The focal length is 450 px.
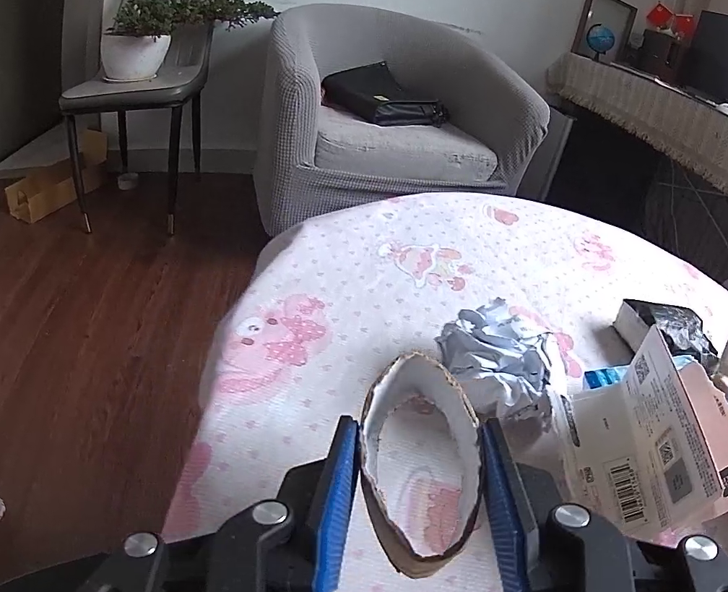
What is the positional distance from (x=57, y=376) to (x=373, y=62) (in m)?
1.255

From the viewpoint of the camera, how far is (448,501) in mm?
150

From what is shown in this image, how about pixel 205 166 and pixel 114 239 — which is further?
pixel 205 166

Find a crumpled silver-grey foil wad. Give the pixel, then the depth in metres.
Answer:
(499,357), 0.170 metres

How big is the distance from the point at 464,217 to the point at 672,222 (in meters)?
1.512

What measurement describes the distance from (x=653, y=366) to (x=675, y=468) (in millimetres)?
42

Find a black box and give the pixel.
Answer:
(654, 320)

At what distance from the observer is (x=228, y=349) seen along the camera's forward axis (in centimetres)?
19.6

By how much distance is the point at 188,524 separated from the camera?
0.451 ft

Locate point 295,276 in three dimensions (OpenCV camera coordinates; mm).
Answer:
(-39, -11, 249)

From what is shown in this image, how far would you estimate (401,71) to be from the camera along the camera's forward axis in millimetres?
1306

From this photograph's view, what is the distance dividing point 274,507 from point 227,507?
7.5 cm

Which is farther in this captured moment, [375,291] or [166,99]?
[166,99]

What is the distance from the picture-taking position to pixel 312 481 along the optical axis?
8.9 centimetres

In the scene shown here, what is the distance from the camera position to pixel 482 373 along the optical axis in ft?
0.551

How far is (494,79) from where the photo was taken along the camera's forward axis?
1.092 m

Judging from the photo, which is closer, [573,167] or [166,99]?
[166,99]

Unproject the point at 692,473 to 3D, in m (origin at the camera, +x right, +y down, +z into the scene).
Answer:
(0.111, 0.061, 0.112)

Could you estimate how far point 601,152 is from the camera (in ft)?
4.543
